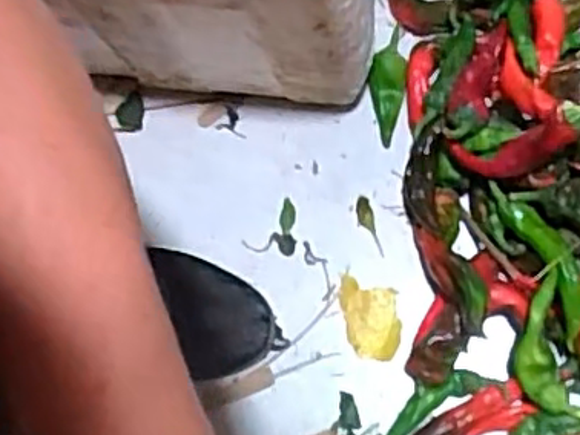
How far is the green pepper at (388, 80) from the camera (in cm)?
65.6
